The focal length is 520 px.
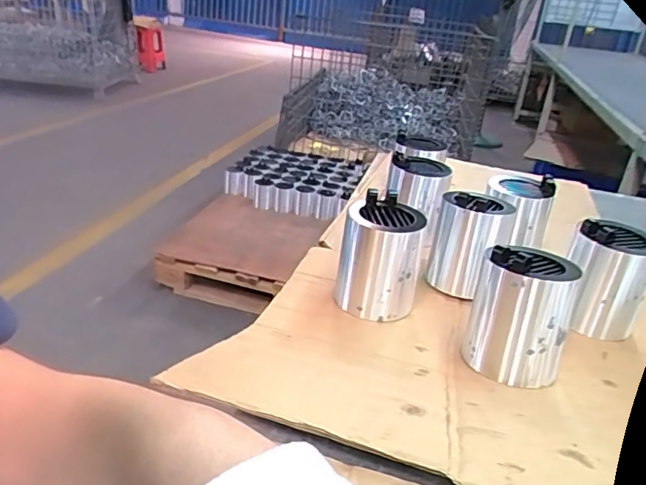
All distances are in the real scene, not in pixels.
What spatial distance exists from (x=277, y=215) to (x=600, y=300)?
1.853 metres

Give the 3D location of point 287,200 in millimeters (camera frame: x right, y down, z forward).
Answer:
(-163, -190, 2380)

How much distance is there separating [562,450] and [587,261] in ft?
0.904

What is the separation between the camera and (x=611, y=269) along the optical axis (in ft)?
1.851

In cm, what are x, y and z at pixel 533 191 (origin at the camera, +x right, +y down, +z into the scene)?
(28.8, -7.0, 71.8)

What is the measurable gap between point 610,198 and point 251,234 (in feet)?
4.503

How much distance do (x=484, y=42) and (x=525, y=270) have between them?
2512 mm

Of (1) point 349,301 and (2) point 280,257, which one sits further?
(2) point 280,257

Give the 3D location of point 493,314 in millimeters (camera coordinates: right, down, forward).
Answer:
(159, 67, 494)

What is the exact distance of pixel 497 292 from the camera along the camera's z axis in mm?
486

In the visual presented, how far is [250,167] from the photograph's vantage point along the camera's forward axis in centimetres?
257.3

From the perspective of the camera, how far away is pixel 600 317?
58.6cm

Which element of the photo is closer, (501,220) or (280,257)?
(501,220)

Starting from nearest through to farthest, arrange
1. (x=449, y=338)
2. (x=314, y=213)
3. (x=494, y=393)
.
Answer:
(x=494, y=393)
(x=449, y=338)
(x=314, y=213)

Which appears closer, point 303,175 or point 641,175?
point 641,175

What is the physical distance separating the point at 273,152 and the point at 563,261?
7.701ft

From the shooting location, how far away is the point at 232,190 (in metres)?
2.552

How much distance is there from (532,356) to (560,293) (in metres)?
0.065

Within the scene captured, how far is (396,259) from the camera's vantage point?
1.803 ft

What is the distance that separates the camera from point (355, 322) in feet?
1.918

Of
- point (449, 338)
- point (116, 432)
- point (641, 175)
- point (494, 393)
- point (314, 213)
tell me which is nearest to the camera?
point (116, 432)

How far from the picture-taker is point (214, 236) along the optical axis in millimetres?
2117

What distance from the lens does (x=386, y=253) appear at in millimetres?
549
